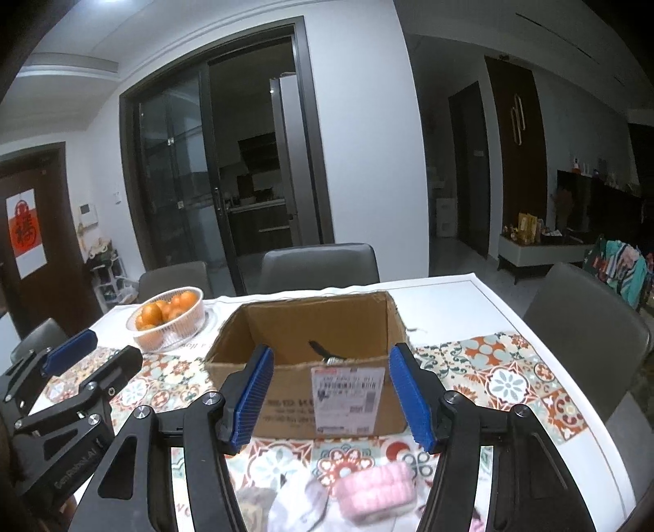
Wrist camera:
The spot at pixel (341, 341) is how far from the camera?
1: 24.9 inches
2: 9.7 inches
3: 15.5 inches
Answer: 3: 15.5 inches
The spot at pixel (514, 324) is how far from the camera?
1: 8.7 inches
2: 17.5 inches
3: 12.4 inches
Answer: 2: 17.5 inches
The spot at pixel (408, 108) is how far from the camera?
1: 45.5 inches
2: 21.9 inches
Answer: 1: 45.5 inches
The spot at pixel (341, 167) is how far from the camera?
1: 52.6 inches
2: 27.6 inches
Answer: 1: 52.6 inches
